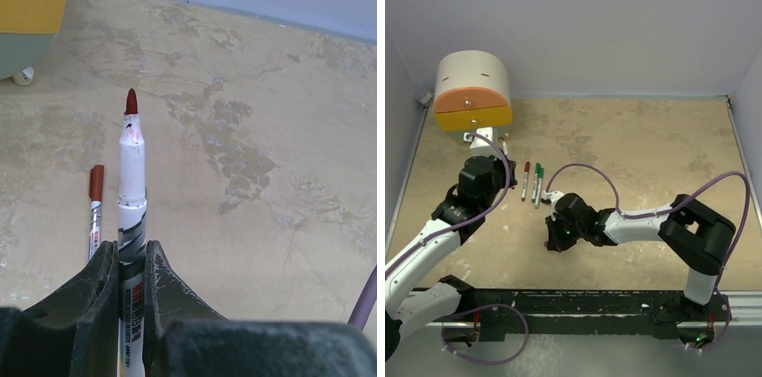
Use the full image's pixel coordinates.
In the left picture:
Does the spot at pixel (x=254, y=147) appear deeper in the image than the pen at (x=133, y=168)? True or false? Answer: True
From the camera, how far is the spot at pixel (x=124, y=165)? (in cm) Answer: 10.1 centimetres
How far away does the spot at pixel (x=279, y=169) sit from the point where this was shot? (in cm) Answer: 46.1 centimetres
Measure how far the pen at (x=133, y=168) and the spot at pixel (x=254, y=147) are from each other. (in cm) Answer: 37.6 centimetres
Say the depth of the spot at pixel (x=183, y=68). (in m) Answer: 0.467 metres
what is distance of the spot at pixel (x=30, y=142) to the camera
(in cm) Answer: 34.6 centimetres
